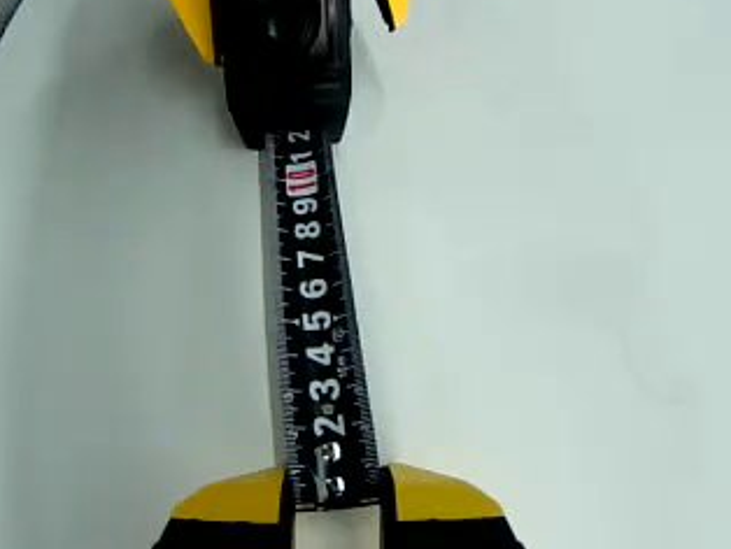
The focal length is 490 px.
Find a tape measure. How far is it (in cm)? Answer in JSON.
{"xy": [329, 450], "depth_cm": 11.6}
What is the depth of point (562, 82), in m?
0.20
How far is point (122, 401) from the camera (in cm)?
13.7
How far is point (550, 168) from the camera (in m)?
0.18
